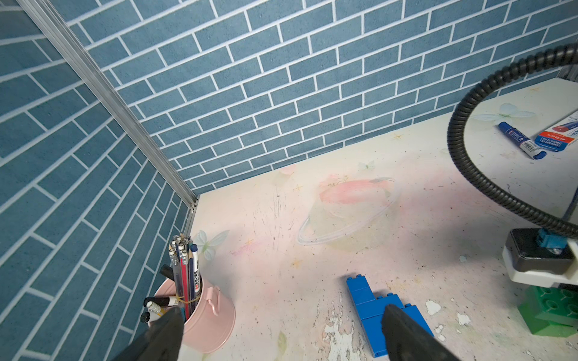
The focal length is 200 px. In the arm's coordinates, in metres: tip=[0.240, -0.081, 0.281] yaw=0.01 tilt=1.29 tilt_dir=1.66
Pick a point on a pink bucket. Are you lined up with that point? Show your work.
Pink bucket: at (209, 324)
Where the gripper would land, going straight down: below the image
Offset right in the image ~ -0.175 m
Offset up in the image ~ 0.065 m
Image right, in the arm's axes = (cos(yaw), sin(yaw)) = (cos(0.01), sin(0.01)) = (1.000, 0.010)
Image up, in the arm's axes = (-sin(yaw), cos(yaw)) = (-0.010, 1.000)
Move = offset right * image right + offset up * image up = -0.175 * (1.000, 0.010) + 0.065 * (-0.010, 1.000) = (-0.176, 0.063) m
New position = tip + move = (0.240, -0.081) + (-0.176, 0.063) = (0.064, -0.018) m
Distance to move = sqrt((-0.176)**2 + 0.063**2) = 0.187 m
Lined up (within 0.02 m)? 0.187 >= 0.02, so no
